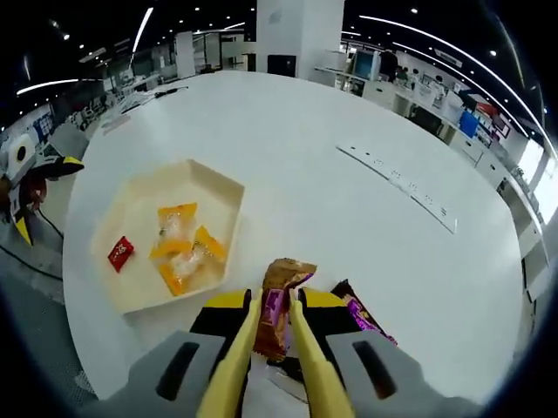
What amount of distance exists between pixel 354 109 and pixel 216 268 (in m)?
0.683

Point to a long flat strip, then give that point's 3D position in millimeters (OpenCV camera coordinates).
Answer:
(397, 183), at (223, -49, 286)

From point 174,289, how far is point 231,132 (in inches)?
13.38

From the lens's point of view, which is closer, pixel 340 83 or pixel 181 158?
pixel 181 158

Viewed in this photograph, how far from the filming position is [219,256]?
159 mm

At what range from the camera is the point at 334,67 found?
72.50 inches

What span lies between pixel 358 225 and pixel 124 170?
45.5 cm

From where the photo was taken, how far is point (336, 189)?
26.5 centimetres

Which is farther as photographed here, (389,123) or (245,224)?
(389,123)

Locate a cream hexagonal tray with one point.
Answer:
(140, 292)

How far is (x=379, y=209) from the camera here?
9.53 inches

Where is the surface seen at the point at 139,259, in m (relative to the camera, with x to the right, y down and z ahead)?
(-0.164, 0.059, 0.170)

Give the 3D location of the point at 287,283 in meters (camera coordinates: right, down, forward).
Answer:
(0.008, 0.053, 0.125)

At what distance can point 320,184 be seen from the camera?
10.66 inches

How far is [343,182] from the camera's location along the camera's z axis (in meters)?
0.277

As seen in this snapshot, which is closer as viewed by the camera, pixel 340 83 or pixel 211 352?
pixel 211 352

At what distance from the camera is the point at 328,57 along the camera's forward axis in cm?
180.1

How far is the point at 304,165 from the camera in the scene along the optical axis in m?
0.299

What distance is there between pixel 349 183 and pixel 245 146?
7.88 inches
